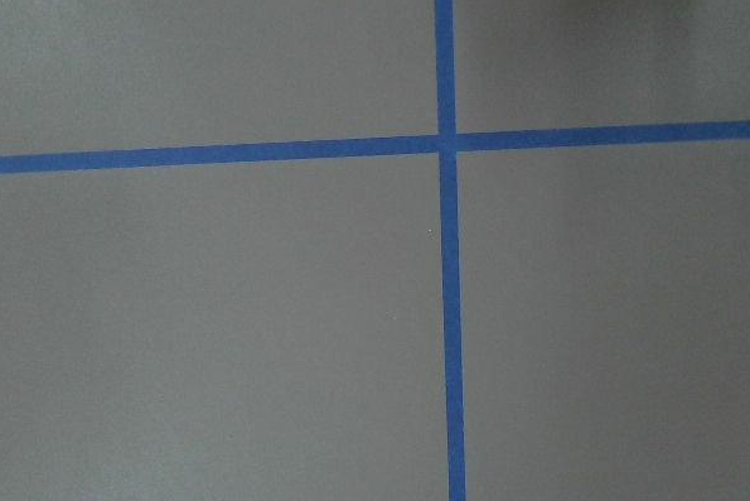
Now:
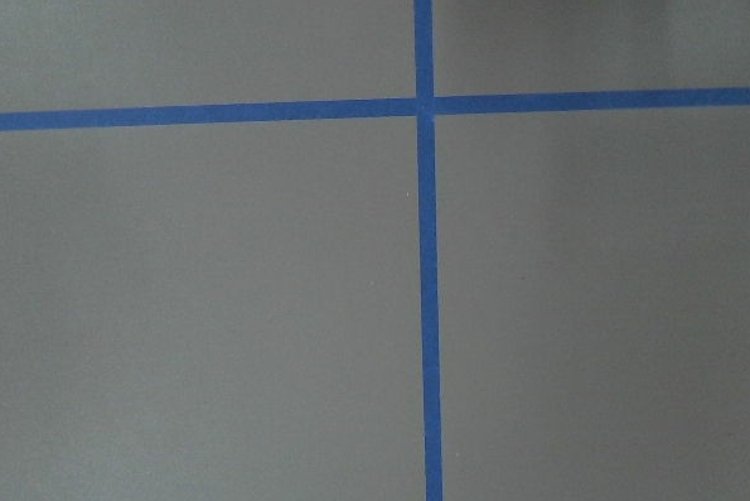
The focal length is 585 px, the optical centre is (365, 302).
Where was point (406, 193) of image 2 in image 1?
[429, 229]
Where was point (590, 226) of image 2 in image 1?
[613, 260]
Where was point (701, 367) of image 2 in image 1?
[727, 401]
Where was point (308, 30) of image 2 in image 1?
[330, 70]
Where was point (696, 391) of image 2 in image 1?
[722, 425]
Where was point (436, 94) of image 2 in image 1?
[458, 131]
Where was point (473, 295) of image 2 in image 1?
[496, 330]
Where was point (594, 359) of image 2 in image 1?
[618, 392]
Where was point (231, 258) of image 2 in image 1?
[256, 294]
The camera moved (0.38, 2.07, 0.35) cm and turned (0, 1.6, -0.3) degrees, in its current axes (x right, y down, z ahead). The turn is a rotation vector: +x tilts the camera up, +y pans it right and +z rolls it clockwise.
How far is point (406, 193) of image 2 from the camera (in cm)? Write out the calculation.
Match in image 1: (429, 229)
Lens distortion: small
With the camera's turn undone = (429, 229) rotated by (0, -1.6, 0.3) degrees = (413, 229)
Disparity in y = 229 - 193 = 36 px
Pixels from centre = 229 - 302 = -73 px
Depth = (focal length * move down - pixels from centre * move ahead) / disparity = (585 * 2.07 - (-73) * 0.35) / 36 = (1210.95 - (-25.55)) / 36 = 1236.5 / 36 = 34.3 cm
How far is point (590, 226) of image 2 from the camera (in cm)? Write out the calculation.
Match in image 1: (613, 260)
Lens distortion: small
With the camera's turn undone = (613, 260) rotated by (0, -1.6, 0.3) degrees = (594, 262)
Disparity in y = 262 - 226 = 36 px
Pixels from centre = 262 - 302 = -40 px
Depth = (focal length * move down - pixels from centre * move ahead) / disparity = (585 * 2.07 - (-40) * 0.35) / 36 = (1210.95 - (-14)) / 36 = 1224.95 / 36 = 34.0 cm
